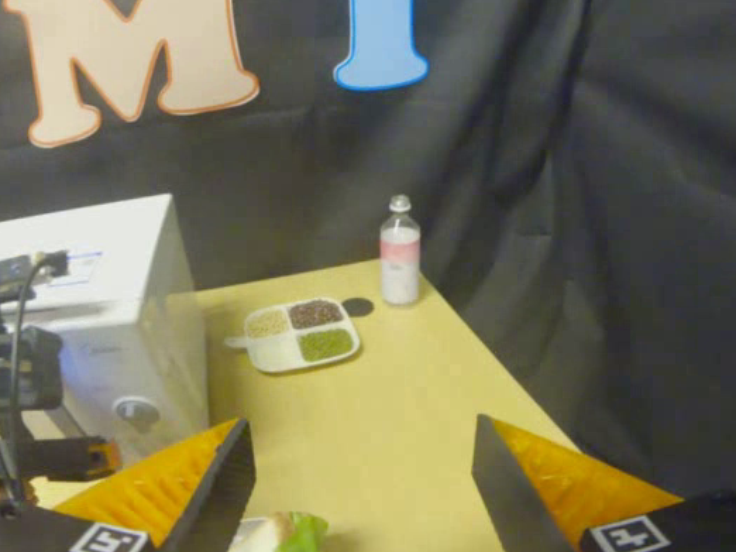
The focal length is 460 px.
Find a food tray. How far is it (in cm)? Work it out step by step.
Pixel: (299, 336)
Edges: (241, 347), (353, 323)
Size in the image = sqrt((353 - 241)^2 + (347 - 323)^2) = 115 px
Actual size ≈ 17.0 cm
Distance = focal length * actual size / size in the image = 460 * 17.0 / 115 = 68.0 cm
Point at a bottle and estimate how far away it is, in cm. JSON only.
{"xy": [399, 233], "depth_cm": 66.4}
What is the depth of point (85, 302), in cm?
32.9
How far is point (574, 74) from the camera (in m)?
0.745
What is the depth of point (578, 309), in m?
0.948
